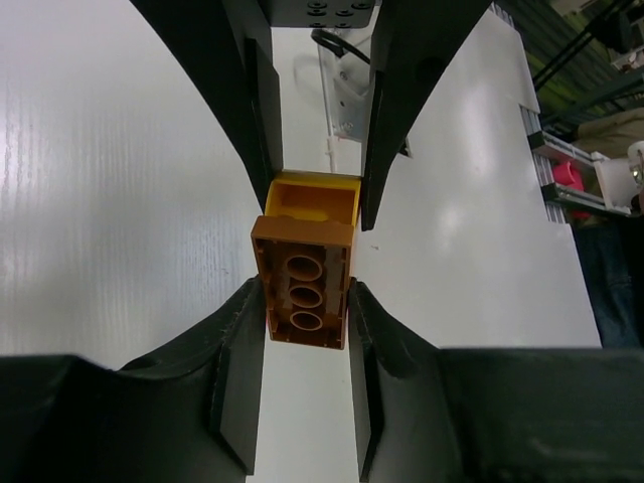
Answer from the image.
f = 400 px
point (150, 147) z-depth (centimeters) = 29.7
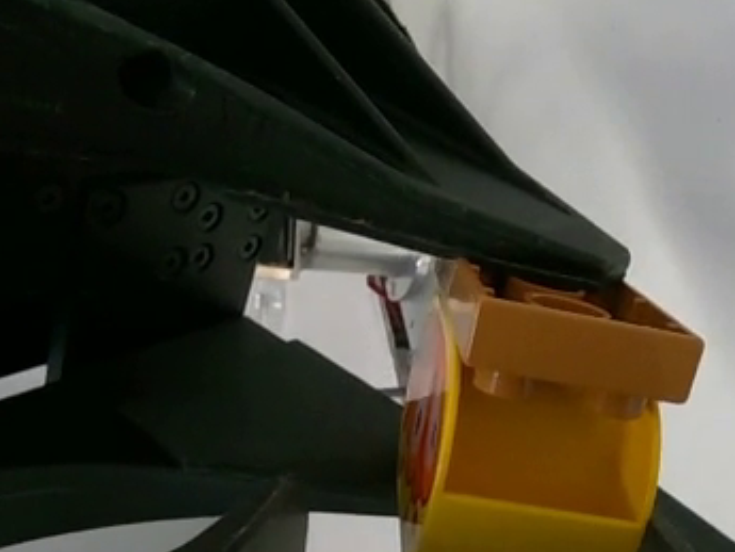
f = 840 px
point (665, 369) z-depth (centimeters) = 10.6
